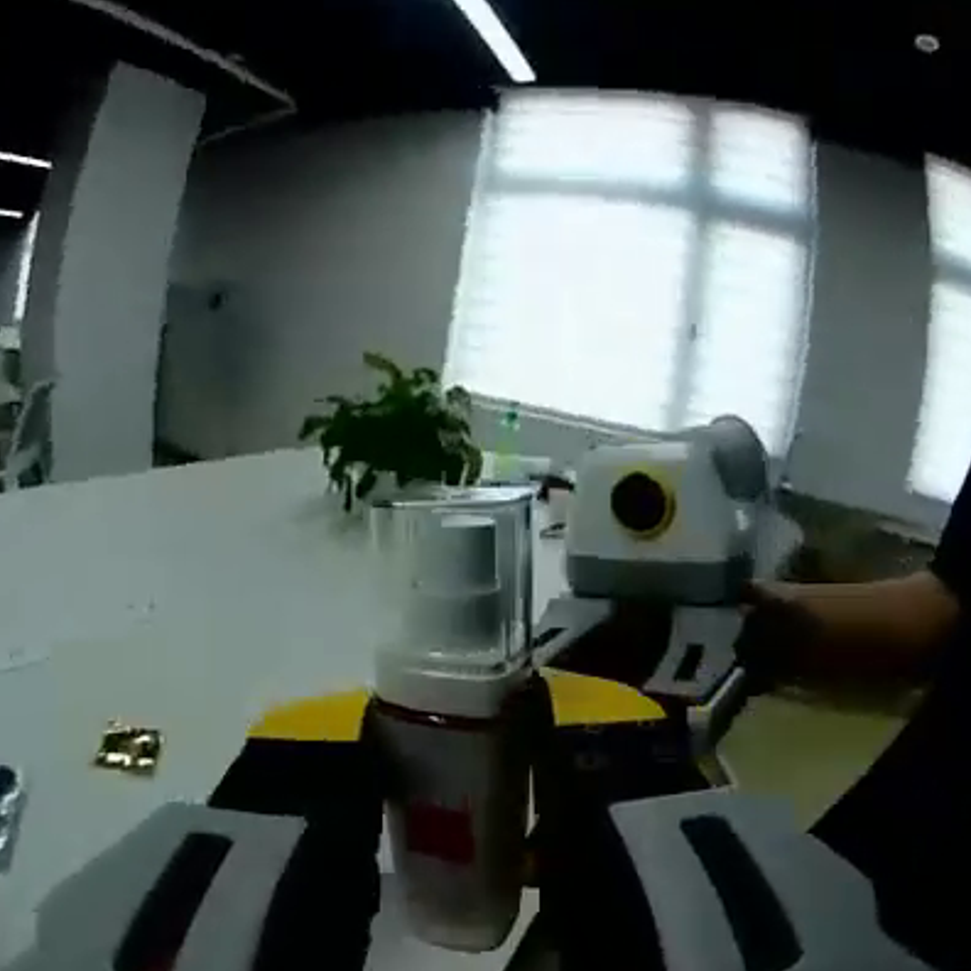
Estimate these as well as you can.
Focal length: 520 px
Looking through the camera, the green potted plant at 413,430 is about 106.9cm away.
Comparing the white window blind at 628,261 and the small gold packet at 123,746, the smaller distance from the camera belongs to the small gold packet.
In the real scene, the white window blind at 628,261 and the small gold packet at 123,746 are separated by 255.6cm, point to point.
